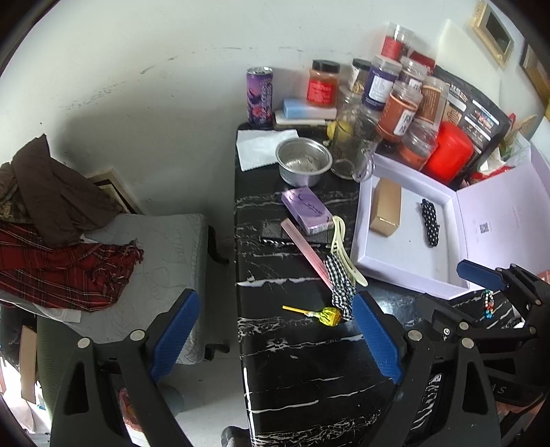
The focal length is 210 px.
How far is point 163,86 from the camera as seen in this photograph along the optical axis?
35.0cm

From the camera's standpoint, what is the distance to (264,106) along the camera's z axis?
1.320ft

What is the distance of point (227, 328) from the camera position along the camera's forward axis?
0.922 meters

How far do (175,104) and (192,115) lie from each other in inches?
2.20

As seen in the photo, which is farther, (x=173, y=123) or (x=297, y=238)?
(x=173, y=123)

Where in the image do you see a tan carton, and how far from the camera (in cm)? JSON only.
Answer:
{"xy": [386, 210], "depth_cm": 30.5}

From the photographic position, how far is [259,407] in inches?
8.17

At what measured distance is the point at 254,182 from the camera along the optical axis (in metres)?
0.375

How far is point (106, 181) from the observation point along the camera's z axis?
54.2cm

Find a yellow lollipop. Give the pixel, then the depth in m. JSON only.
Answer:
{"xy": [327, 315], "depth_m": 0.250}

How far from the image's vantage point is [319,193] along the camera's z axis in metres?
0.369

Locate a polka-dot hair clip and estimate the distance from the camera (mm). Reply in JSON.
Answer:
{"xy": [430, 222], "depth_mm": 324}

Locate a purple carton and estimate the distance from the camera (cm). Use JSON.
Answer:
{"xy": [308, 210], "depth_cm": 31.4}

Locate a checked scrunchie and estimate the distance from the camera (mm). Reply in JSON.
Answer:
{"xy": [340, 285], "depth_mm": 256}

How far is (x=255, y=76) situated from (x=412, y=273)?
17.38 inches

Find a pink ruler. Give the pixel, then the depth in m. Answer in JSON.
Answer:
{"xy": [306, 251], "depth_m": 0.288}

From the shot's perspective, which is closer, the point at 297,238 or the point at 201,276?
the point at 297,238

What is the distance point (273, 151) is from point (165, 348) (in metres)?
0.388

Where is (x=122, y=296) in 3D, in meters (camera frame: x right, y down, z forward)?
(-0.477, 0.199, 0.515)

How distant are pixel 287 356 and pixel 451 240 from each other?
0.375 m

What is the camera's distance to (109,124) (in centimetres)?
38.6

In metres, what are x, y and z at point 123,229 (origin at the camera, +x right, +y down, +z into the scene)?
(-0.524, -0.012, 0.599)
